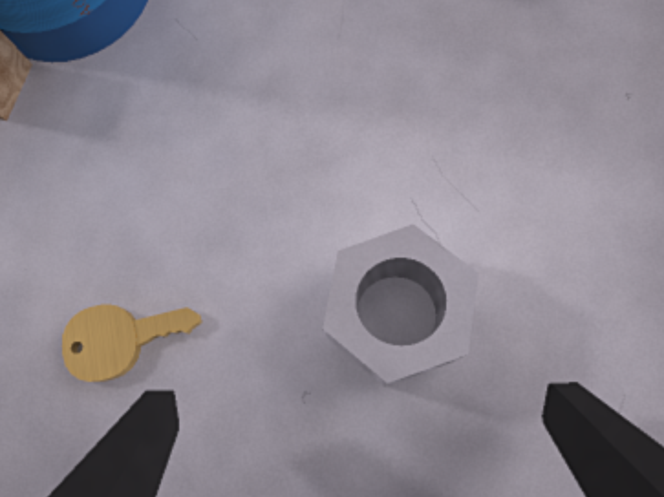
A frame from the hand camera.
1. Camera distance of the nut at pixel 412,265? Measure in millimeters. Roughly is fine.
Close to 139 mm.
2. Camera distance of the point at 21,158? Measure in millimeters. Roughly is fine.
Close to 176 mm.
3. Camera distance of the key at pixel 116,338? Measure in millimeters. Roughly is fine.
Close to 148 mm.
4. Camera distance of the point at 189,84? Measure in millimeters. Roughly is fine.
Close to 181 mm.
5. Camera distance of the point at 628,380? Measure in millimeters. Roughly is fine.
Close to 139 mm.
